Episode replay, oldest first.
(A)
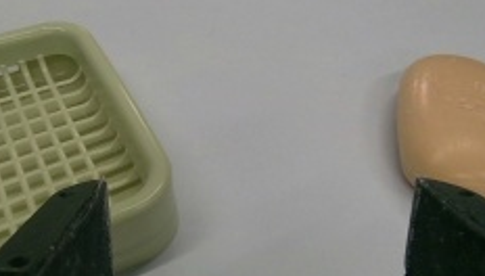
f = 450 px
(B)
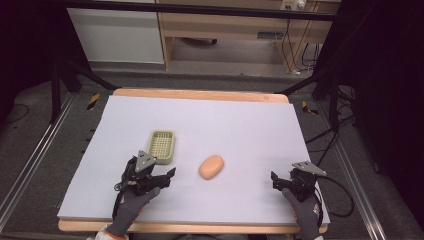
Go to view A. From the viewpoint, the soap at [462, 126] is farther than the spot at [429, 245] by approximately 110mm.
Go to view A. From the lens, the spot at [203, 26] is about 279mm away.
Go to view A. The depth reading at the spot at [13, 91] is 203mm.
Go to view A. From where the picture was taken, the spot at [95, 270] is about 84mm away.
